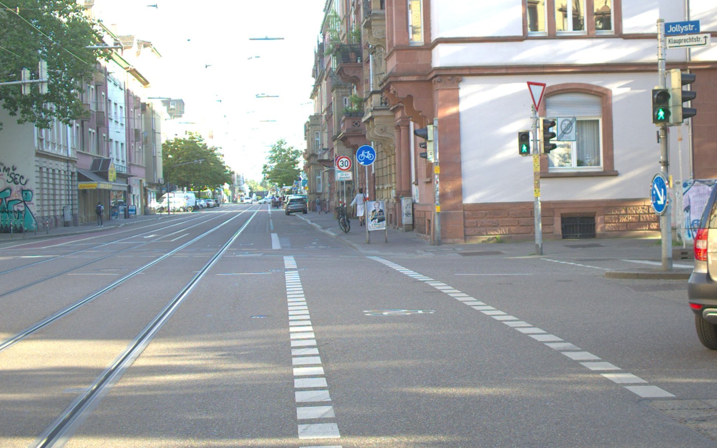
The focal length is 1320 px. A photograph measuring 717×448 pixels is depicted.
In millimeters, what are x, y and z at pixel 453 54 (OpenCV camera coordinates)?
(2634, -4659, 36449)

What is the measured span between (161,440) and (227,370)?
10.5ft

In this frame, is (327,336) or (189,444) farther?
(327,336)

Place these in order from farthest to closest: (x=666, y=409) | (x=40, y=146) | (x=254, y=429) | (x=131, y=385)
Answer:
(x=40, y=146) → (x=131, y=385) → (x=666, y=409) → (x=254, y=429)

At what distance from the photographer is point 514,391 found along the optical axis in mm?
9810

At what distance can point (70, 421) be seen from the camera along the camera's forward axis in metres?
9.04

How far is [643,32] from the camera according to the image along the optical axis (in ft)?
120

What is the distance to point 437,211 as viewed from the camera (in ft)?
132

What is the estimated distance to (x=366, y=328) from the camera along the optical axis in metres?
14.4

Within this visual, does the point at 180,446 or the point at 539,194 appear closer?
the point at 180,446

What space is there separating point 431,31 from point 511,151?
5.80m

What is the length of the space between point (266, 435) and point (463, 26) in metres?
29.2

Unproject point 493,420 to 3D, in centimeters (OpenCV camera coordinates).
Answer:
(88, 128, 859)

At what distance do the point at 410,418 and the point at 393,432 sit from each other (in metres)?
0.52

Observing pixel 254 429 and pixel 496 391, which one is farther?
pixel 496 391

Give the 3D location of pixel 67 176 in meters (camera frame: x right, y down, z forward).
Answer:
(-17.42, -2.83, 78.73)

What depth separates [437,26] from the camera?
38036mm

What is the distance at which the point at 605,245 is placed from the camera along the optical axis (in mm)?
33412

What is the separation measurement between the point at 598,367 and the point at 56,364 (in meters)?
4.98

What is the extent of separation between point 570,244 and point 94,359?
913 inches

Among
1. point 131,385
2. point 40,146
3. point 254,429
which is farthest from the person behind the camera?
point 40,146

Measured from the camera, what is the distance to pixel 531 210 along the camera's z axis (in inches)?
1438

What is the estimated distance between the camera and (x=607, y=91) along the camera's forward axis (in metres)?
36.7
